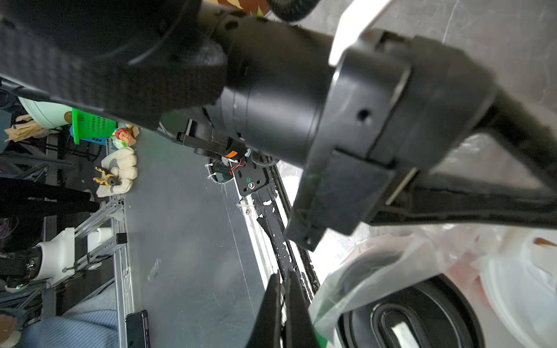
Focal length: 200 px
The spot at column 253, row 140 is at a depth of nine centimetres.
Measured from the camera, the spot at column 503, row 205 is eight centimetres away.
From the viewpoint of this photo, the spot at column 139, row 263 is fifty-five centimetres away.
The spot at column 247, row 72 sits eight centimetres from the camera.
